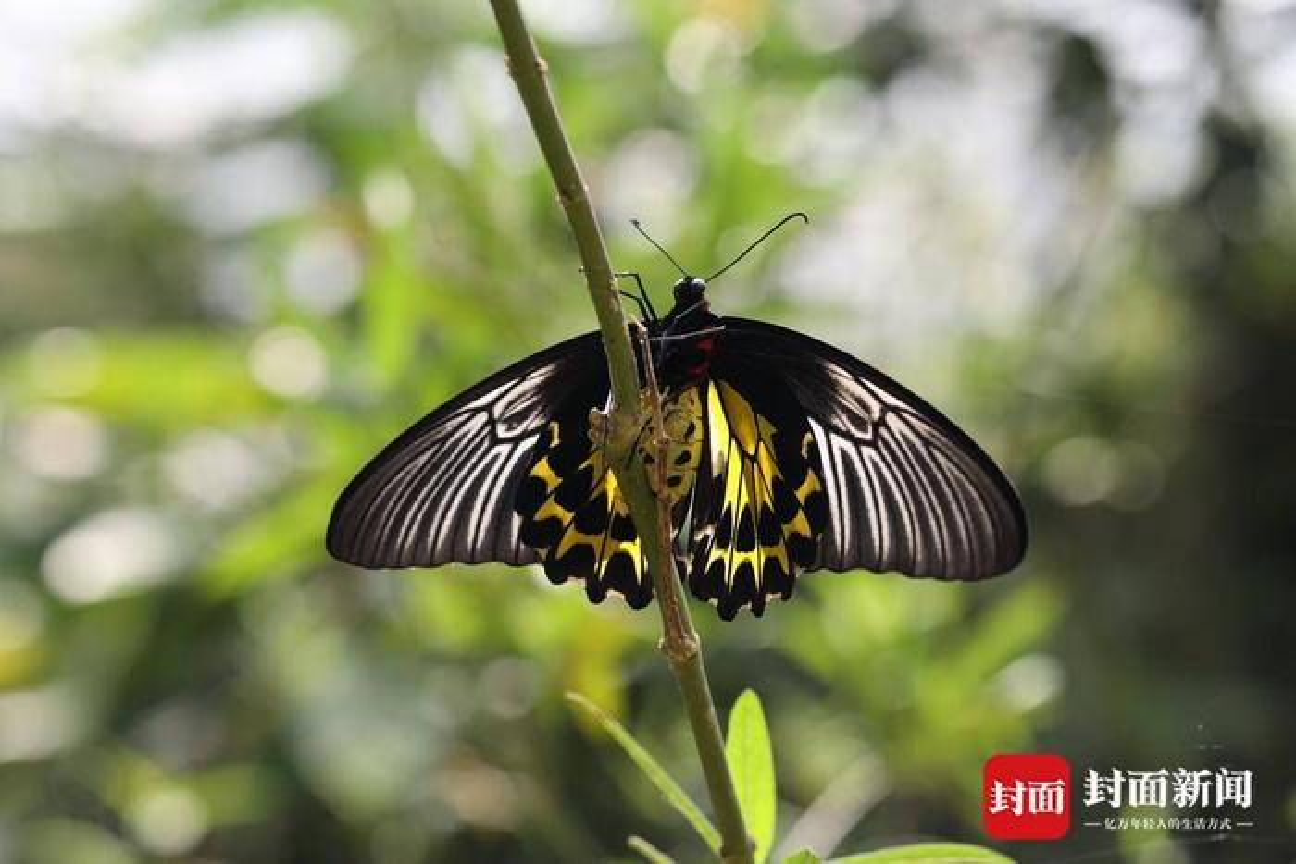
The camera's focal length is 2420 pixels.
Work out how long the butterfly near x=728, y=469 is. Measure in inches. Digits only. 5.0
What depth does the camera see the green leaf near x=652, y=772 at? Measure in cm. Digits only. 44.6
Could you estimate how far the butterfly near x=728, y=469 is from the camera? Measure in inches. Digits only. 19.4
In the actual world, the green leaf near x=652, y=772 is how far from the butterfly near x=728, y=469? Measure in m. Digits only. 0.074
